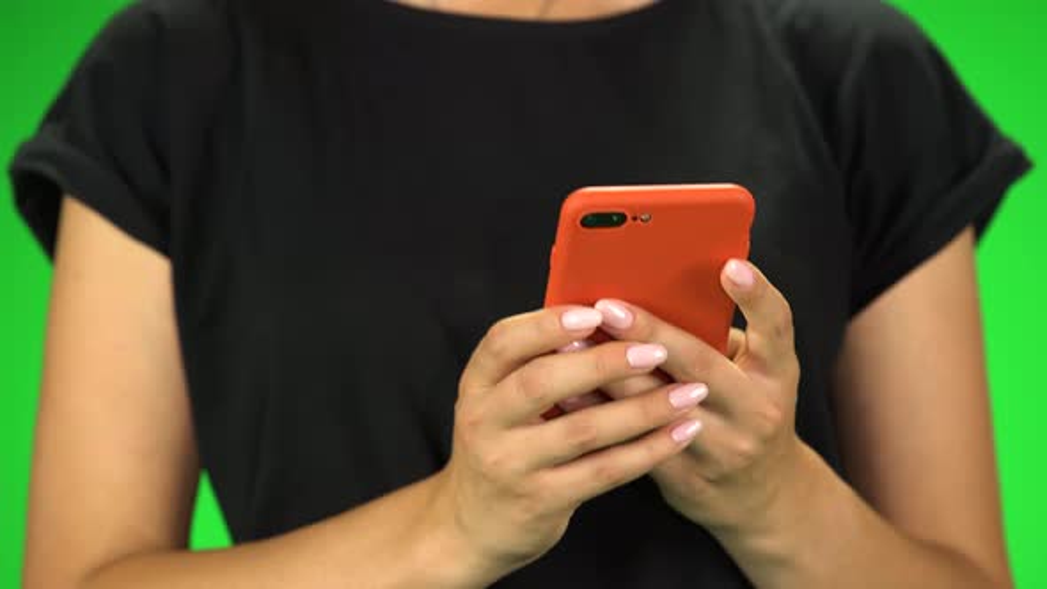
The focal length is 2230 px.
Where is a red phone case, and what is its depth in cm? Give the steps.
Location: (655, 252)
Endpoints: (552, 251), (747, 252)
Apparent size = √((747 - 552)² + (252 - 251)²) = 195 px
Real size ≈ 7.9 cm
Depth = focal length × real size / apparent size = 2230 × 7.9 / 195 = 90.3 cm
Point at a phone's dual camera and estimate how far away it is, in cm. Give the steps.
Location: (611, 219)
Endpoints: (582, 220), (650, 217)
Apparent size = √((650 - 582)² + (220 - 217)²) = 68 px
Real size ≈ 2.7 cm
Depth = focal length × real size / apparent size = 2230 × 2.7 / 68 = 88.5 cm
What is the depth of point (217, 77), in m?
1.07
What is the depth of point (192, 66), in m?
1.07
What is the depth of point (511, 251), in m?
1.05
